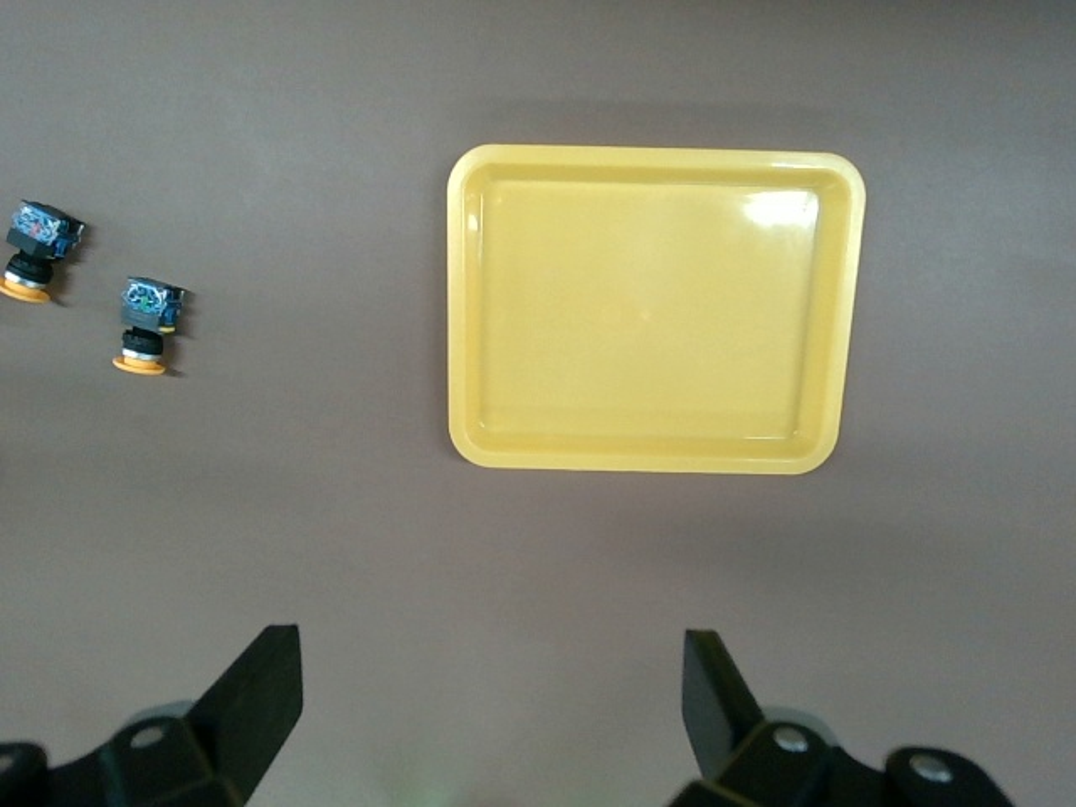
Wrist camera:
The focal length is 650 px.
The breadth of the yellow tray is about 0.335 m.
The camera is separated from the yellow tray by 0.562 m.
